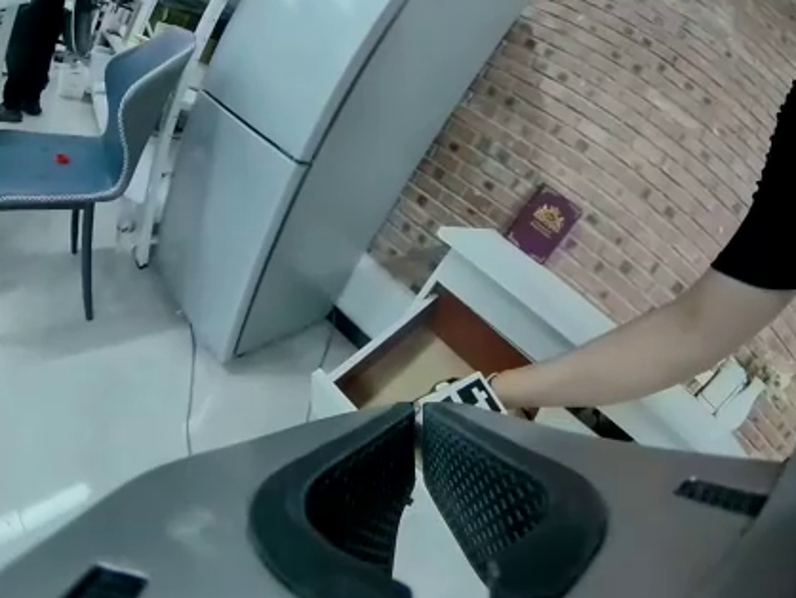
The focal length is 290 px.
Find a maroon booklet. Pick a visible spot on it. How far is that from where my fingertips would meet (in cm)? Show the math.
Where the fingertips would meet: at (430, 395), depth ≈ 11.0 cm
Maroon booklet: at (547, 219), depth ≈ 85.4 cm
Ahead = object depth - fingertip depth = 85.4 - 11.0 = 74.4 cm
Right of the fingertips ≈ 42.3 cm
Down from the fingertips ≈ -19.0 cm
Straight-line distance = √(ahead² + right² + down²) = √(74.4² + 42.3² + (-19.0)²) = 87.7 cm
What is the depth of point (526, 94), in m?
0.863
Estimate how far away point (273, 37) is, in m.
0.514
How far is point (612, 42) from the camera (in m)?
0.715
